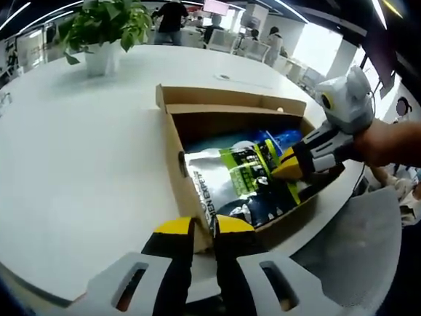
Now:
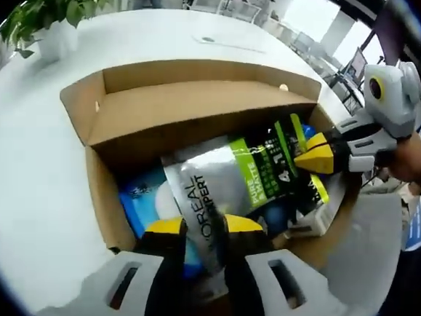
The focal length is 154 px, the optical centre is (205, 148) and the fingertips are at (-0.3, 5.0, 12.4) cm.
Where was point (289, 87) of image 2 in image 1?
[283, 109]
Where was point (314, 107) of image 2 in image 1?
[301, 119]
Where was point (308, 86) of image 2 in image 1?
[297, 106]
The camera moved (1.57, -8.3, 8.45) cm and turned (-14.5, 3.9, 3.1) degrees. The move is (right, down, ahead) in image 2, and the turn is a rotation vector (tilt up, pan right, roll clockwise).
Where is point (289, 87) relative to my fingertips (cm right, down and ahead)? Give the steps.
Match in image 1: (283, 109)
Lens distortion: too large to triangulate
Estimated depth ≈ 23.7 cm
Right of the camera ≈ 15.5 cm
Down from the camera ≈ -11.2 cm
Offset = (right, down, depth) − fingertips = (15.5, -11.2, 23.7) − (-0.3, 5.0, 12.4) = (15.8, -16.2, 11.3) cm
Between the fingers? no
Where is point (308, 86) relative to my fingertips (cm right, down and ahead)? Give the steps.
Match in image 1: (297, 106)
Lens distortion: too large to triangulate
Estimated depth ≈ 20.4 cm
Right of the camera ≈ 17.8 cm
Down from the camera ≈ -10.7 cm
Offset = (right, down, depth) − fingertips = (17.8, -10.7, 20.4) − (-0.3, 5.0, 12.4) = (18.1, -15.7, 8.0) cm
Between the fingers? no
